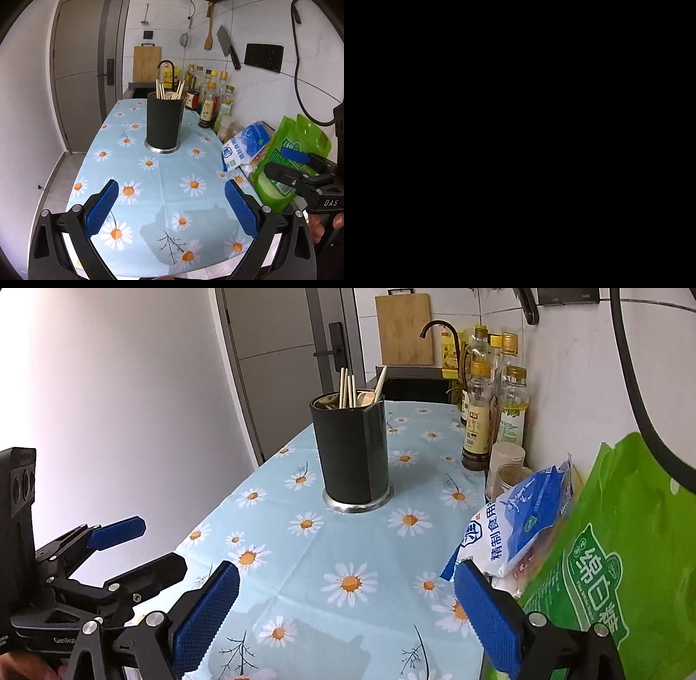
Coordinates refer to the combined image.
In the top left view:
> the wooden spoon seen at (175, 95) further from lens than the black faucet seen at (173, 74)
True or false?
false
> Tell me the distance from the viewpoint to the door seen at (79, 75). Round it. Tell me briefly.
101 cm or so.
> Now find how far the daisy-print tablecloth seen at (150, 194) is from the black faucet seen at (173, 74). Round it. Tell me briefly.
Straight line: 108 cm.
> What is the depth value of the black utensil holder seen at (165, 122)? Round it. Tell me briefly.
Maybe 35 cm.
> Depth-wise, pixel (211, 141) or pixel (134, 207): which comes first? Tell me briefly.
Looks like pixel (134, 207).
